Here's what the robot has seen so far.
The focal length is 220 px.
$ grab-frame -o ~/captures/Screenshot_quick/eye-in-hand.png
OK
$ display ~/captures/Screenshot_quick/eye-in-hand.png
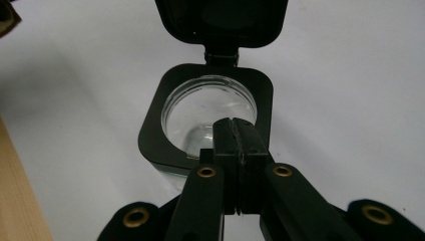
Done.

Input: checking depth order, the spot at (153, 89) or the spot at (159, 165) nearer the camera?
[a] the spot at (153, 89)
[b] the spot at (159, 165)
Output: b
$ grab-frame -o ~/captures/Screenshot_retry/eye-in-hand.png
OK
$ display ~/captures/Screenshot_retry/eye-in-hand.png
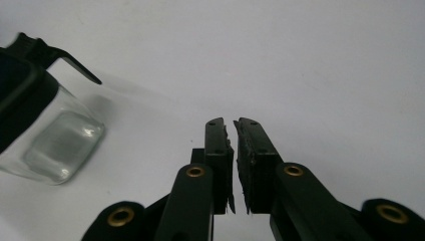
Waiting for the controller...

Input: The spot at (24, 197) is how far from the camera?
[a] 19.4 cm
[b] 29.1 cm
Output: a
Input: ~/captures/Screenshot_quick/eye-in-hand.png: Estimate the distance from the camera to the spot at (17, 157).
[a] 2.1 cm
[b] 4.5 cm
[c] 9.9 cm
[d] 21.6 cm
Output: d
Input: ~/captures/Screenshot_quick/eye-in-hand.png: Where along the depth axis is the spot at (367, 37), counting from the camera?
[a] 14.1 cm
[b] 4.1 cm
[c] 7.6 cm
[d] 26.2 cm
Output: d
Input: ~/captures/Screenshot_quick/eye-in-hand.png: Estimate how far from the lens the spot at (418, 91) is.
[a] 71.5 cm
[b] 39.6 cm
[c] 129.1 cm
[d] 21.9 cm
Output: d
